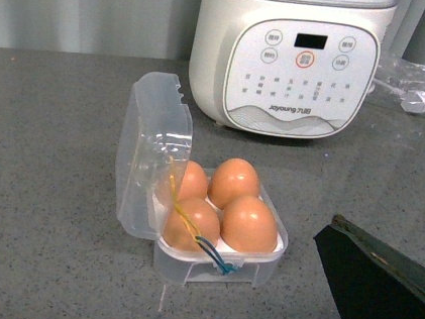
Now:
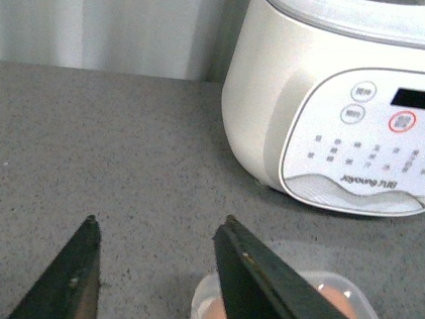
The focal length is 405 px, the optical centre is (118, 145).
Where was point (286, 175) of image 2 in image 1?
[229, 108]
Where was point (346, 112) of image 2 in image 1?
[264, 54]
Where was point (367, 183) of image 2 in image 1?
[289, 110]
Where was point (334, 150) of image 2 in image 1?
[261, 85]
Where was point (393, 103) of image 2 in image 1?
[296, 45]
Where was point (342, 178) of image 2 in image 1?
[270, 107]
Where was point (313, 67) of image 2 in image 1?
[239, 22]
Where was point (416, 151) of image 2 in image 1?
[320, 83]
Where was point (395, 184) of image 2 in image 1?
[309, 110]
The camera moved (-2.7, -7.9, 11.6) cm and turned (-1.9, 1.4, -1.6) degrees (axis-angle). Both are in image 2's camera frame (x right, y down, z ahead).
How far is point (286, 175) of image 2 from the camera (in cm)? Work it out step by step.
Match in image 1: (229, 108)
Lens distortion: small
Corrected for the turn = (229, 108) rotated by (1.9, -1.4, 1.6) degrees = (220, 98)
Disparity in y = 98 - 175 = -77 px
Pixels from centre = 98 - 145 = -47 px
Depth = (focal length * move down - pixels from centre * move ahead) / disparity = (405 * (-7.9) - (-47) * 11.6) / (-77) = (-3199.5 - (-545.2)) / (-77) = -2654.3 / (-77) = 34.5 cm
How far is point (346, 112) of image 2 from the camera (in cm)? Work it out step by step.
Match in image 1: (264, 54)
Lens distortion: small
Corrected for the turn = (264, 54) rotated by (1.9, -1.4, 1.6) degrees = (257, 45)
Disparity in x = 257 - 346 = -89 px
Pixels from centre = 257 - 118 = 139 px
Depth = (focal length * move right - pixels from centre * move ahead) / disparity = (405 * (-2.7) - 139 * 11.6) / (-89) = (-1093.5 - 1612.4) / (-89) = -2705.9 / (-89) = 30.4 cm
